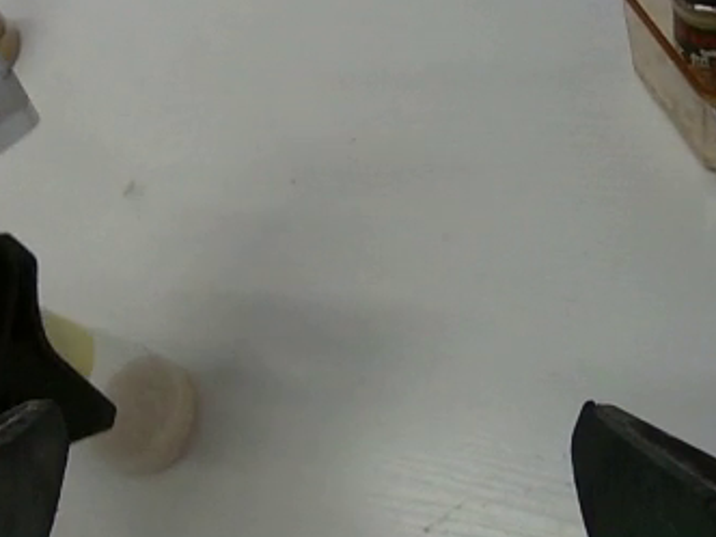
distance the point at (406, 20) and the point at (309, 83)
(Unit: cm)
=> Around 7 cm.
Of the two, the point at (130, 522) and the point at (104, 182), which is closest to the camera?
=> The point at (130, 522).
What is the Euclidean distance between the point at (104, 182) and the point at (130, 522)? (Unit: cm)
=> Around 21 cm.
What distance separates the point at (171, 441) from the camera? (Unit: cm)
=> Around 42 cm.
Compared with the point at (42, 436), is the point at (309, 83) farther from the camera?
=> Yes.
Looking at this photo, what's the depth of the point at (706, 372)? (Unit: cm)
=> Around 36 cm.
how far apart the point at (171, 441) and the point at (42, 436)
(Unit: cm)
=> Around 30 cm.
